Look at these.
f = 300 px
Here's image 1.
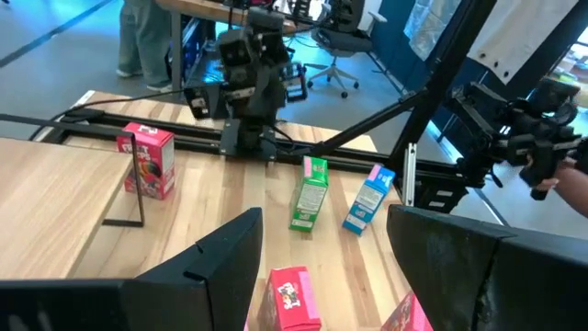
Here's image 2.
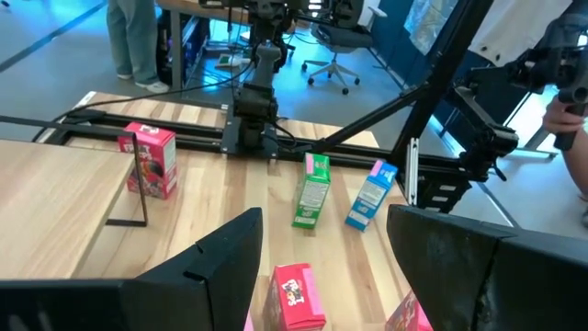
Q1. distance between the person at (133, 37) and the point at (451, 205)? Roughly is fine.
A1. 2.2 m

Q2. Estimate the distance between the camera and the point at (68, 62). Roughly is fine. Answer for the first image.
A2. 2.6 m

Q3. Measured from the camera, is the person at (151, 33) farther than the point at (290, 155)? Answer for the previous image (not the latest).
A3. Yes

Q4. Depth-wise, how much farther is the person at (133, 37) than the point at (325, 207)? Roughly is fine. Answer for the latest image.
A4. 1.4 m

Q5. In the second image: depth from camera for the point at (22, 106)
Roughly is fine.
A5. 2.0 m

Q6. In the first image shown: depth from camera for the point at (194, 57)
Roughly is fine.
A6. 2.8 m

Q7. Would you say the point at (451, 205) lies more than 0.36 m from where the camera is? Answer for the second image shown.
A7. Yes

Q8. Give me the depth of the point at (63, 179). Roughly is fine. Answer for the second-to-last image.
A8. 0.3 m

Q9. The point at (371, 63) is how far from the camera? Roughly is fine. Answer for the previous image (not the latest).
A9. 5.2 m

